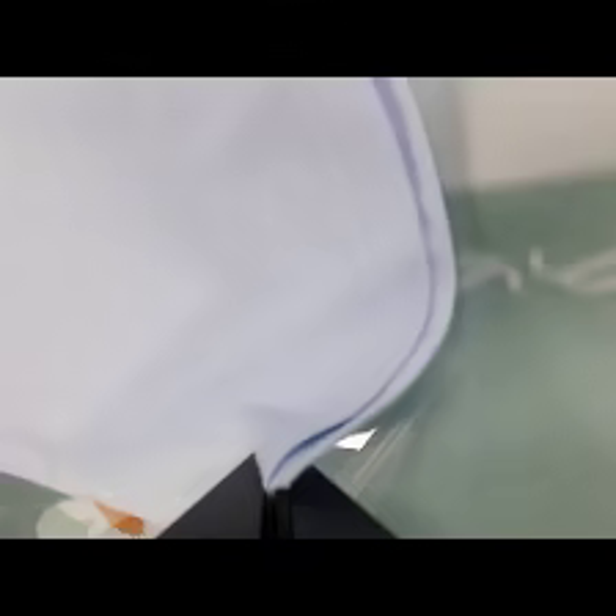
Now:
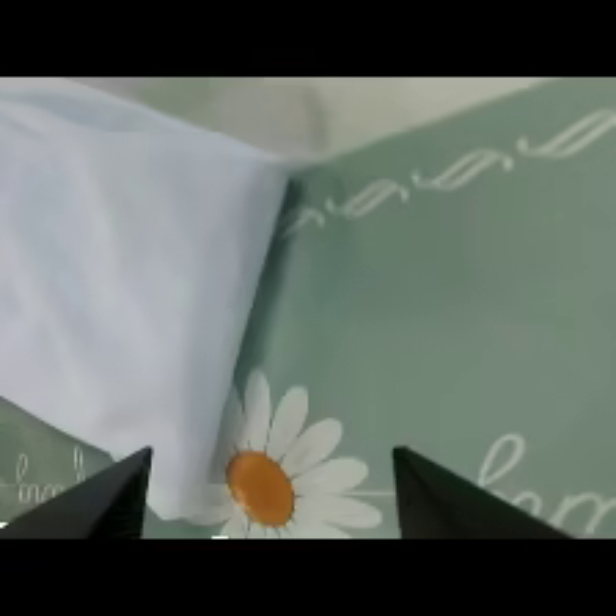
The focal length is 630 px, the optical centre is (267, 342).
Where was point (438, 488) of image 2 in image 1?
on the gripper
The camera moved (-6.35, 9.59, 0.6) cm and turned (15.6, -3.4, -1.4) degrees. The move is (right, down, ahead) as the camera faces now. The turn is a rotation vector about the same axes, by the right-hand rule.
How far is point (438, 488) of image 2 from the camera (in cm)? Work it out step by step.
In image 1: it moves with the camera, so can't triangulate
Depth by eye ≈ 16.1 cm
